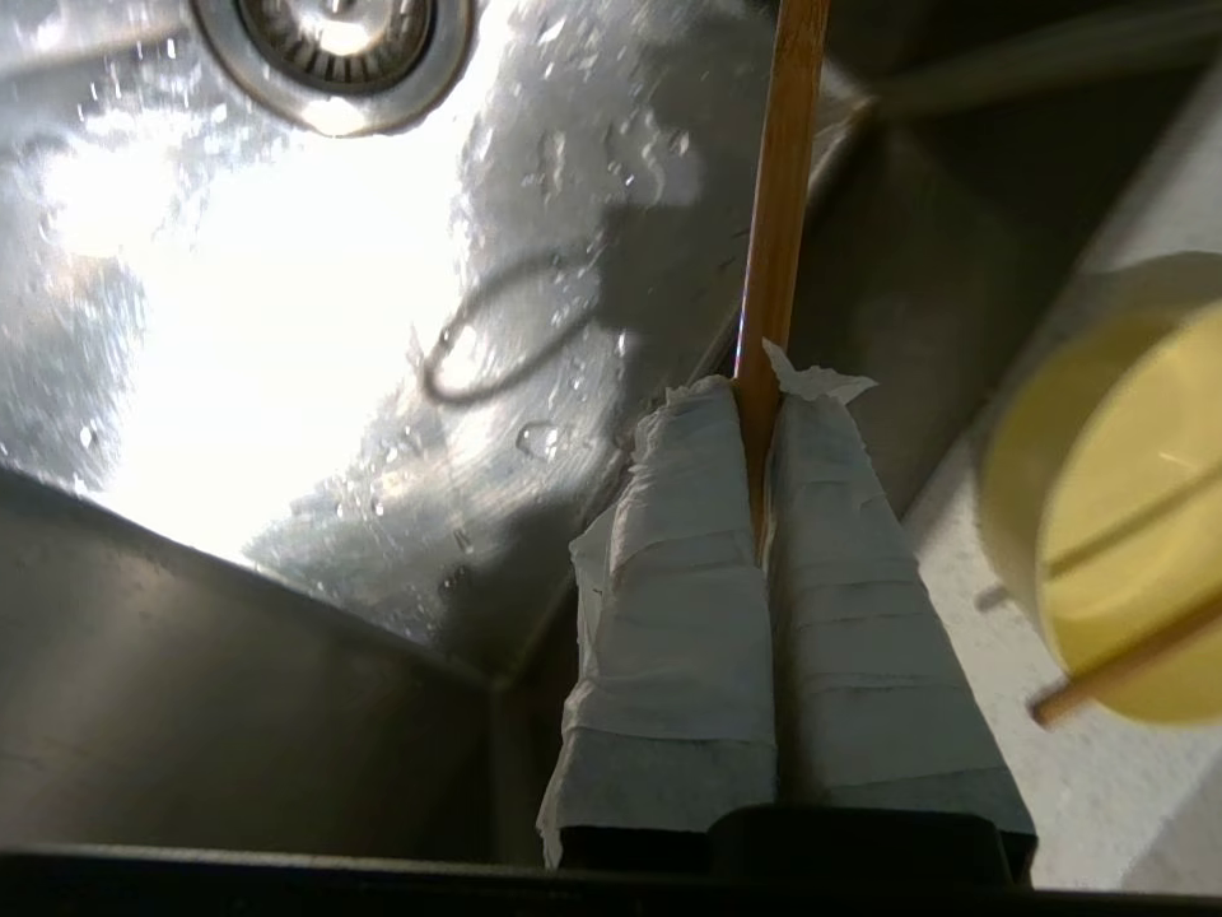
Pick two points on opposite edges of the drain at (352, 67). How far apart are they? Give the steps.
Physical size ≈ 10.0 cm
Opposite edges: (225, 67), (458, 67)
Size in the image = 458 − 225 = 233 px
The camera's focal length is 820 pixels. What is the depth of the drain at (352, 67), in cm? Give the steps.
Depth = focal length × physical size / size in the image = 820 × 10.0 / 233 = 35.2 cm
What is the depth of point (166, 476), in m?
0.39
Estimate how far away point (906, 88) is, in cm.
39.0
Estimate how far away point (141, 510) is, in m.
0.40
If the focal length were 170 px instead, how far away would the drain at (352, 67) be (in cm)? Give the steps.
Depth = focal length × physical size / size in the image = 170 × 10.0 / 233 = 7.3 cm
